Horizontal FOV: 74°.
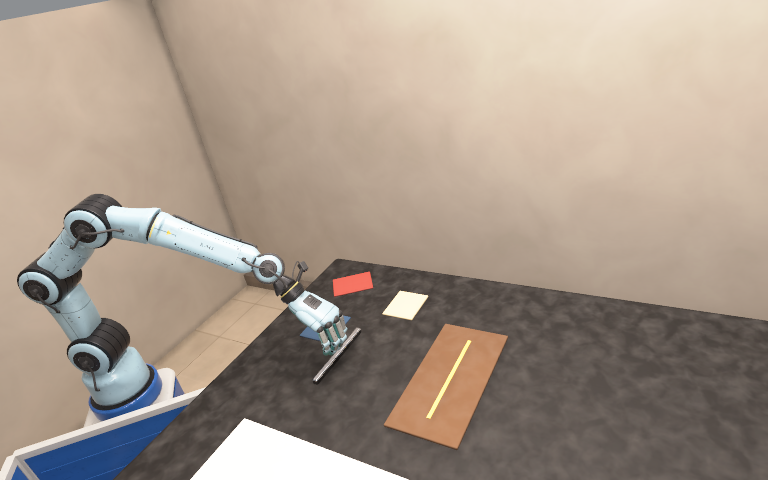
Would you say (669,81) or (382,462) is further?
(669,81)

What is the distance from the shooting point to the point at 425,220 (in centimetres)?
235.0

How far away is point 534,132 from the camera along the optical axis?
189.4 cm

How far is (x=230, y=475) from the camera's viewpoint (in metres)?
1.103

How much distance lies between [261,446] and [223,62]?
1.915 metres

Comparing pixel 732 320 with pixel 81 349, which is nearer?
pixel 732 320

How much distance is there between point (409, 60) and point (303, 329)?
1.131 meters

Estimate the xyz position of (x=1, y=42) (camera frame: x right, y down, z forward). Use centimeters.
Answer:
(-147.6, -76.2, 195.2)

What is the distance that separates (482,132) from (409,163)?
374mm

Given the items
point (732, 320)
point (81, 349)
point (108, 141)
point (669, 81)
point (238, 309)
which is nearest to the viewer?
point (732, 320)

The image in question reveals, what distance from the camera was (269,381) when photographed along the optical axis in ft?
4.422

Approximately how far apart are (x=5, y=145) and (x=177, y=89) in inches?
34.42

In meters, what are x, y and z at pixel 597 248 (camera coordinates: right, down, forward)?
(0.849, 0.034, 2.012)

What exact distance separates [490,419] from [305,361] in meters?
0.531

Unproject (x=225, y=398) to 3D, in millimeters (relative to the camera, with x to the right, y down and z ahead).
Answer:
(-414, 414, 1321)

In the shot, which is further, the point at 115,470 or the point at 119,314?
the point at 119,314

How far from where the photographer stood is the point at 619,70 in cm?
165.4

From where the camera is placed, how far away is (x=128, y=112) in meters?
2.427

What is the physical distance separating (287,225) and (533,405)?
1.963 m

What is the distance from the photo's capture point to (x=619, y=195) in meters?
1.863

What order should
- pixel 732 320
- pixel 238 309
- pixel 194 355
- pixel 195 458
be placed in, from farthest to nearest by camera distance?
pixel 238 309
pixel 194 355
pixel 732 320
pixel 195 458

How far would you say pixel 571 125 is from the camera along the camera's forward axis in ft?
5.959

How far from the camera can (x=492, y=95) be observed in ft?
6.225
